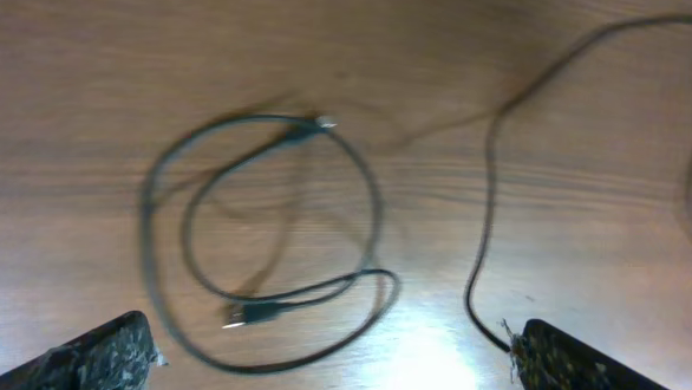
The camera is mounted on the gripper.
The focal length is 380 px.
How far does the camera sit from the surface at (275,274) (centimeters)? About 28.2cm.
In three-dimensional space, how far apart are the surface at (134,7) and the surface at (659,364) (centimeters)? About 63.8cm.
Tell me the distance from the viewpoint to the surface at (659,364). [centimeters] About 45.7cm.
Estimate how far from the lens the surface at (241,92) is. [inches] About 10.0in.
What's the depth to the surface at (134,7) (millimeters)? About 226mm.
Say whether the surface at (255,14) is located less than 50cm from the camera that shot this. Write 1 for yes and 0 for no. 1
